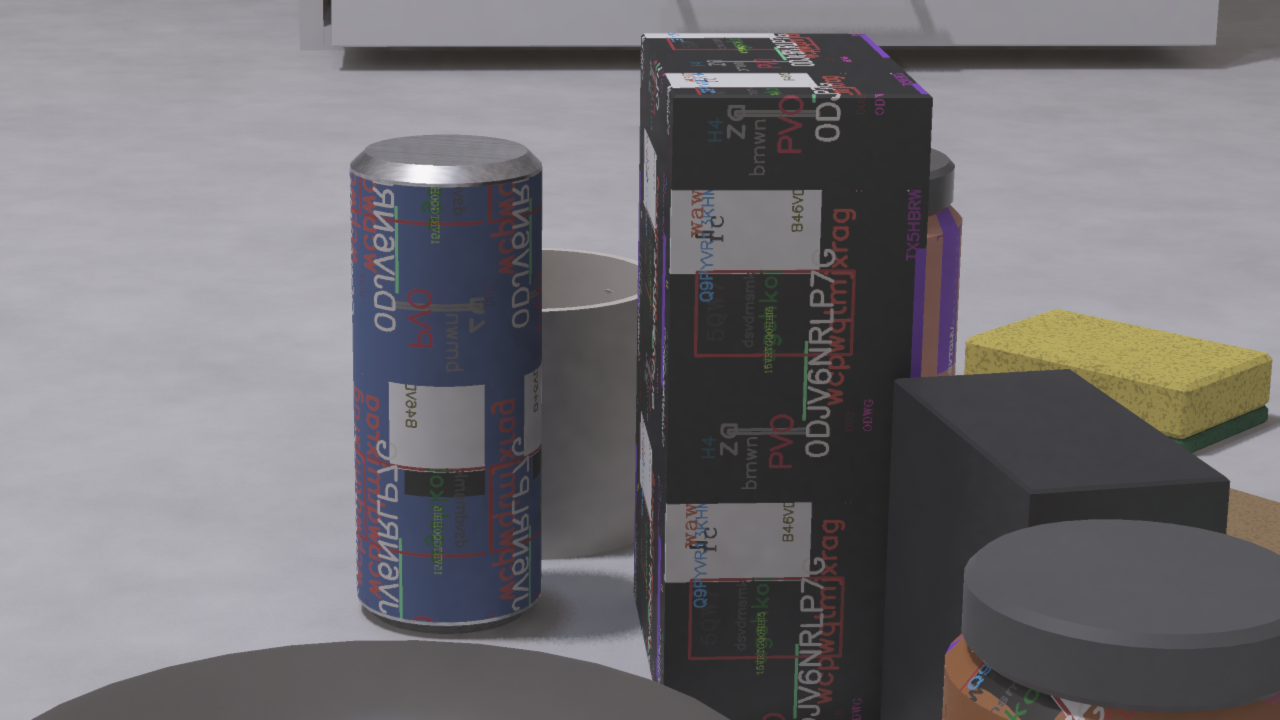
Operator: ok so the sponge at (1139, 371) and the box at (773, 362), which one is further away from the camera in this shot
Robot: The sponge.
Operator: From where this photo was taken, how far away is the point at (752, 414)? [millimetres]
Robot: Approximately 653 millimeters.
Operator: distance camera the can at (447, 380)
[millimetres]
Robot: Approximately 714 millimeters.
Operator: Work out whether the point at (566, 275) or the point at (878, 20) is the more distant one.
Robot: The point at (878, 20).
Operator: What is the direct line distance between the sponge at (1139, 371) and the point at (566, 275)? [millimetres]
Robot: Approximately 210 millimeters.
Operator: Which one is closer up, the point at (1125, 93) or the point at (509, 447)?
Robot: The point at (509, 447).
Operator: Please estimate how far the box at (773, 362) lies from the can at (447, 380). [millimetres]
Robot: Approximately 107 millimeters.
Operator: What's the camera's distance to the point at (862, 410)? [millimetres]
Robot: Approximately 655 millimeters.
